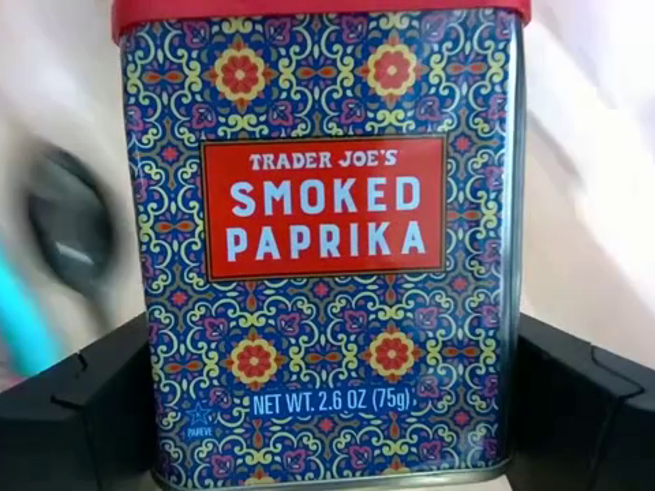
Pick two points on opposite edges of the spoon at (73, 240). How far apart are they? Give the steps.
Physical size ≈ 3.4 cm
Opposite edges: (41, 251), (115, 227)
Size in the image = √((115 − 41)² + (251 − 227)²) = 78 px
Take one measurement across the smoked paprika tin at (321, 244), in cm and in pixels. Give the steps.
Physical size ≈ 5.7 cm
Opposite edges: (141, 244), (517, 244)
Size in the image = 517 − 141 = 376 px
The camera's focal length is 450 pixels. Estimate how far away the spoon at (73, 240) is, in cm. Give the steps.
Distance = focal length × physical size / size in the image = 450 × 3.4 / 78 = 19.6 cm
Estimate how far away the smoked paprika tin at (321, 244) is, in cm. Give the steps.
Distance = focal length × physical size / size in the image = 450 × 5.7 / 376 = 6.8 cm
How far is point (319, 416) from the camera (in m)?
0.068
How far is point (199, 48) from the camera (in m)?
0.061
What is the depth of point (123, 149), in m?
0.219
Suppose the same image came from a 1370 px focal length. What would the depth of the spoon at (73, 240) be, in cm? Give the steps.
Distance = focal length × physical size / size in the image = 1370 × 3.4 / 78 = 59.7 cm
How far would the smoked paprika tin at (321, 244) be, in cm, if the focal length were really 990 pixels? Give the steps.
Distance = focal length × physical size / size in the image = 990 × 5.7 / 376 = 15.0 cm
